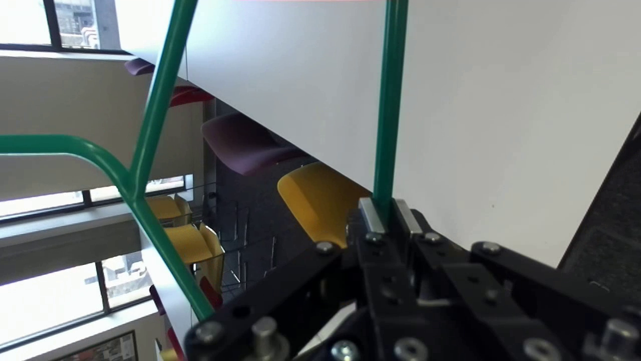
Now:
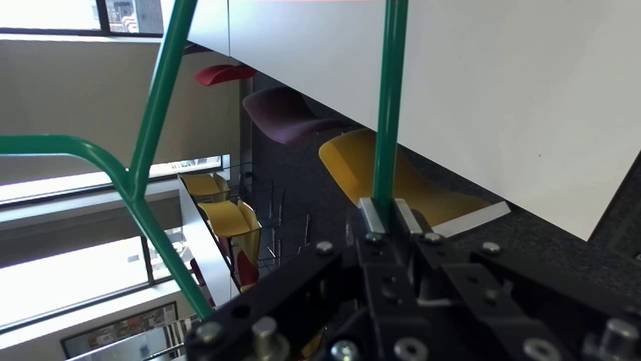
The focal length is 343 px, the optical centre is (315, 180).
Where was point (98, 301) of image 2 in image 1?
[46, 335]
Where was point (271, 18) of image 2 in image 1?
[228, 46]
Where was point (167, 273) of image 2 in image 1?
[124, 300]
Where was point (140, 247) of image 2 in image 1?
[95, 274]
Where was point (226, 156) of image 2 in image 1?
[189, 176]
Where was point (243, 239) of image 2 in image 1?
[206, 265]
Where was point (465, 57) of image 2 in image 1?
[418, 102]
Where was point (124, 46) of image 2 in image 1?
[78, 63]
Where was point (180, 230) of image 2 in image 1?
[138, 255]
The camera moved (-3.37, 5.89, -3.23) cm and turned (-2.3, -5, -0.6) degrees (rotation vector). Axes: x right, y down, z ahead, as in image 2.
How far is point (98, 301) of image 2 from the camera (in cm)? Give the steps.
In image 1: (46, 335)
Lens distortion: small
With the camera's turn undone = (46, 335) rotated by (2.3, 5, 0.6) degrees = (94, 308)
Disparity in y = 308 - 301 = 7 px, too small to triangulate
Depth by eye ≈ 369.9 cm
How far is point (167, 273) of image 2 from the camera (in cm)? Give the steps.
In image 1: (124, 300)
Lens distortion: small
With the camera's turn undone = (124, 300) rotated by (2.3, 5, 0.6) degrees = (162, 278)
Disparity in x = 162 - 167 = -5 px, too small to triangulate
Depth by eye ≈ 408.6 cm
